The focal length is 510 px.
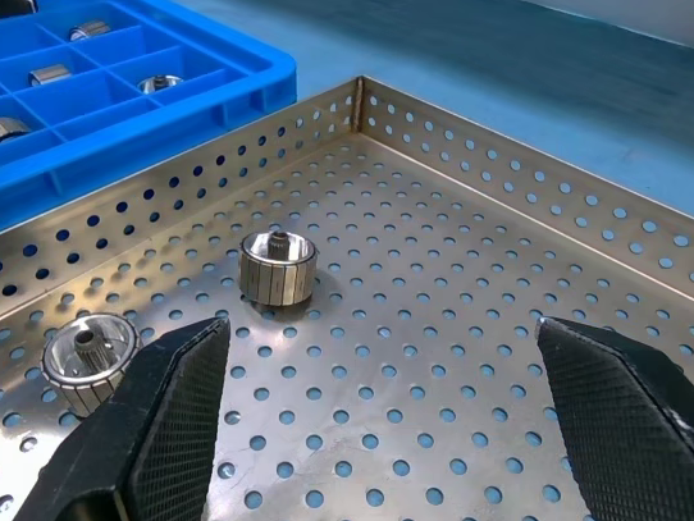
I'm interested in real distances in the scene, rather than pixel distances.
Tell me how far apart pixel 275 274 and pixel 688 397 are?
0.581 ft

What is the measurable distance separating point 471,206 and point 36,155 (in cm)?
22.8

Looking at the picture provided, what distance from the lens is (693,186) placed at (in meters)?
0.321

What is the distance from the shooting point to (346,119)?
1.133ft

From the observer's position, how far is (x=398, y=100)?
32.9cm

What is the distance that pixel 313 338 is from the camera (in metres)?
0.223

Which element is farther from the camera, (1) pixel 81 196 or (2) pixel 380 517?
(1) pixel 81 196

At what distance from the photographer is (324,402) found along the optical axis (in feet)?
0.657

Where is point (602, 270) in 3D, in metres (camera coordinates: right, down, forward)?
(0.132, 0.006, 0.265)

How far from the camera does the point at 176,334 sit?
8.5cm

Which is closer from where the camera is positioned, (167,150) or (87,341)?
(87,341)

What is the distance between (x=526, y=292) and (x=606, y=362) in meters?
0.178

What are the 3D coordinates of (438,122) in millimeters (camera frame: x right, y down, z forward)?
(56, -85, 317)

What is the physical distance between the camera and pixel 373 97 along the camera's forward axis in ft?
1.117

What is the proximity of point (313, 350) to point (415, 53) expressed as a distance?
1.080ft

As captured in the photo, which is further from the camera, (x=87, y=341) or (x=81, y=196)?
(x=81, y=196)

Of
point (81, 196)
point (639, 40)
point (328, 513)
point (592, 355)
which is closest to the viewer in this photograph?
point (592, 355)

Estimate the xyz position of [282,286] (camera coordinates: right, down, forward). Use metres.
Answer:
(-0.029, 0.012, 0.228)

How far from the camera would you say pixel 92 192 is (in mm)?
224

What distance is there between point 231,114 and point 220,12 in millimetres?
297

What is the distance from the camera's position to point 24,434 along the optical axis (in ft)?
0.594

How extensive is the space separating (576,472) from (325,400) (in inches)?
4.99

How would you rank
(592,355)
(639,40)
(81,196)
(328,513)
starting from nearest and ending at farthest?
(592,355) → (328,513) → (81,196) → (639,40)
